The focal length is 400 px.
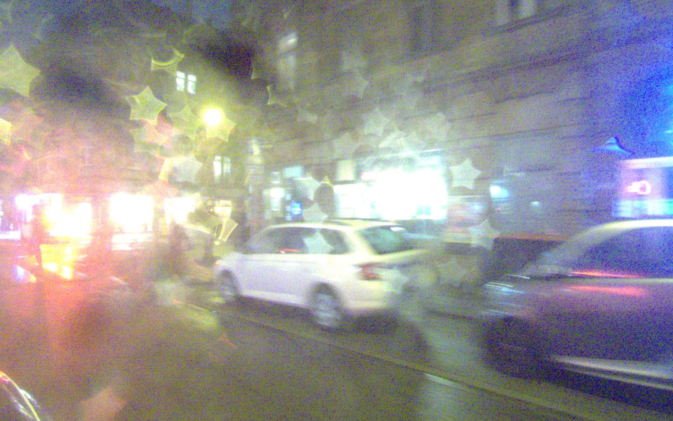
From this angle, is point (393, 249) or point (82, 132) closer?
point (393, 249)

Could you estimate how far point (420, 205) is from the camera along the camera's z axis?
15.3 metres

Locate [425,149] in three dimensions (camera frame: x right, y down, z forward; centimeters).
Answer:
(221, -145, 978)

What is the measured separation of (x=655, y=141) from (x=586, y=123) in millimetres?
1095

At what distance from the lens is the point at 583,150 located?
734cm

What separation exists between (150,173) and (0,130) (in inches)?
1391

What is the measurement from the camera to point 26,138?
134 ft

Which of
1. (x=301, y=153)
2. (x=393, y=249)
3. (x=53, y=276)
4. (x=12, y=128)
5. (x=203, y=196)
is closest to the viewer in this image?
(x=393, y=249)

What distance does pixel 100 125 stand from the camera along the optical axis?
3057 cm

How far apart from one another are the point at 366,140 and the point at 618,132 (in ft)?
19.0

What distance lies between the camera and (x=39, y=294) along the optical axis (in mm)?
7875

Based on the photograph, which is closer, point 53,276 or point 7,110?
point 53,276

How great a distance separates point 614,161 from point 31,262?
16126 millimetres

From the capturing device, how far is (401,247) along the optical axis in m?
5.25

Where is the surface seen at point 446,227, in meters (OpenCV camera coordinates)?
(2.46, 0.38, 8.82)

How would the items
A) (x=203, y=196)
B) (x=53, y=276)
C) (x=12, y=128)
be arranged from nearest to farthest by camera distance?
(x=53, y=276), (x=203, y=196), (x=12, y=128)

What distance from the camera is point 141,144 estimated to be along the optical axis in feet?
108

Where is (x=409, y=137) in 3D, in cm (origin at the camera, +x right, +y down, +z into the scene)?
(185, -179, 1002)

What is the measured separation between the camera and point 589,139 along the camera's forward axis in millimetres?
7218

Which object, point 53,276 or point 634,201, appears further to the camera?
point 53,276

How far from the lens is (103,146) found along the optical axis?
101 feet

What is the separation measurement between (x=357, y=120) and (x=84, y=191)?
90.7 ft

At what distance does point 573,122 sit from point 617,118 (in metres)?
0.72
